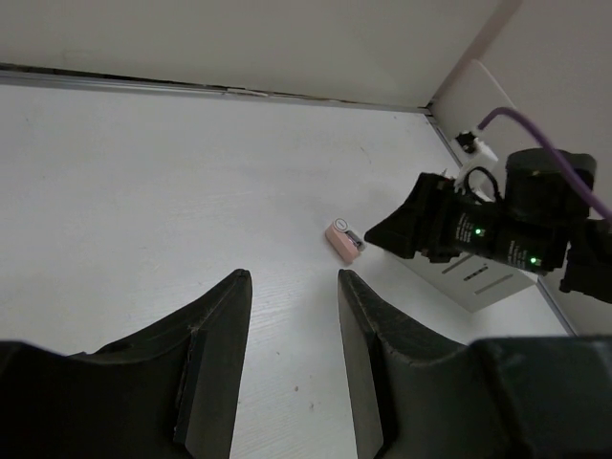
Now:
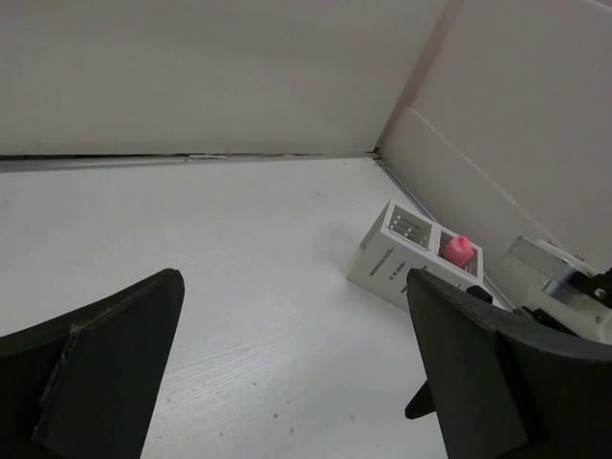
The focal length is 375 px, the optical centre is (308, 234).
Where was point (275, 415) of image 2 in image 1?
[297, 388]
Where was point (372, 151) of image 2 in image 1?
[425, 107]
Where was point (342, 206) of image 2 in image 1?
[387, 166]
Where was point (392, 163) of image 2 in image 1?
[445, 122]
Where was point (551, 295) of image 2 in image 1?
moved
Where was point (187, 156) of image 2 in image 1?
[225, 89]
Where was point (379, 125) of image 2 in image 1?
[438, 78]
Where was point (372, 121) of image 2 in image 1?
[432, 73]
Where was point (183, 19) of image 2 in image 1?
out of view
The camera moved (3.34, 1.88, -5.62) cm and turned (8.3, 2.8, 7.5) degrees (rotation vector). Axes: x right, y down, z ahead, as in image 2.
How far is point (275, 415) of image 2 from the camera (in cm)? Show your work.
Same point in image 1: (297, 388)
Lens distortion: small
With the camera's turn undone = (297, 388) rotated by (-8.3, -2.8, -7.5) degrees = (303, 458)
Parallax in y = 458 - 415 = 43 px
Pixels from centre = 458 - 234 = 224 px
Depth = (focal length * move down - pixels from centre * move ahead) / parallax = (375 * 1.88 - 224 * (-5.62)) / 43 = (705 - (-1258.88)) / 43 = 1963.88 / 43 = 45.7 cm
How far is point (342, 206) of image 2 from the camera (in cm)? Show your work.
Same point in image 1: (387, 166)
Lens distortion: small
With the camera's turn undone = (387, 166) rotated by (-8.3, -2.8, -7.5) degrees = (361, 213)
Parallax in x = 361 - 342 = 19 px
Pixels from centre = 361 - 308 = 53 px
Depth = (focal length * move right - pixels from centre * move ahead) / parallax = (375 * 3.34 - 53 * (-5.62)) / 19 = (1252.5 - (-297.86)) / 19 = 1550.36 / 19 = 81.6 cm
